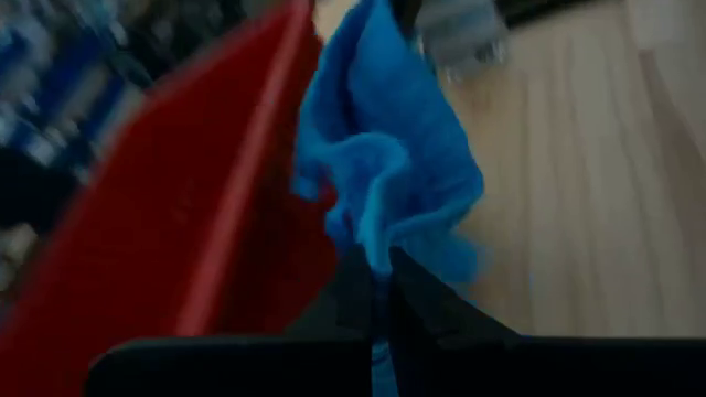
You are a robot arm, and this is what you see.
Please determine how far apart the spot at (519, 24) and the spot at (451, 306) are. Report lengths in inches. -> 22.5
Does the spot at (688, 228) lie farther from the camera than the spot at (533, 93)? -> No
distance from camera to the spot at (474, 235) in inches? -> 15.7
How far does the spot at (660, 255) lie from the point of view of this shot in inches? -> 11.5
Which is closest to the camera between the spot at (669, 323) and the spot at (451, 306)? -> spot at (451, 306)
